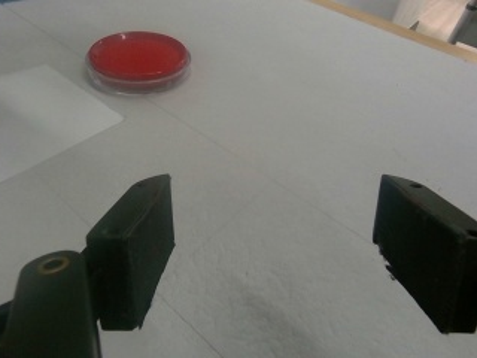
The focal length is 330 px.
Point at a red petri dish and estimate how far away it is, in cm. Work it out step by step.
Location: (137, 60)
Opposite edges: (87, 62), (188, 62)
Size in the image = 188 - 87 = 101 px
True size ~ 7.4 cm
Depth = focal length * true size / size in the image = 330 * 7.4 / 101 = 24.2 cm
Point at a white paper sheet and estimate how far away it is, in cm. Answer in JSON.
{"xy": [9, 120], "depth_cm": 20.6}
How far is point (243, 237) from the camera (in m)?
0.165
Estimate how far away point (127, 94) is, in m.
0.239
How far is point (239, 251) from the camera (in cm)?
16.0
